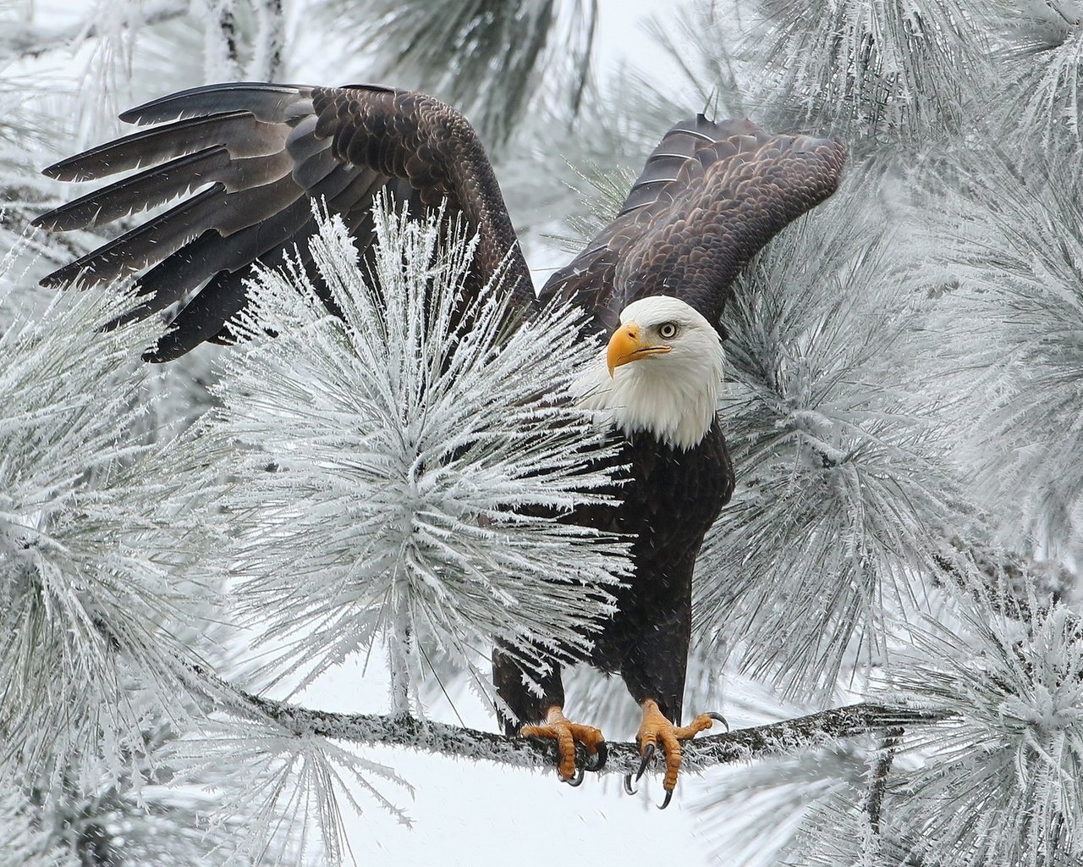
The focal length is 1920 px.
In reality, the bald eagle at (615, 283) is 2.9 ft wide.
The camera sees the tree branch at (546, 751) at a depth of 7.1 ft.
The scene depth at the bald eagle at (615, 283) is 8.4 ft.
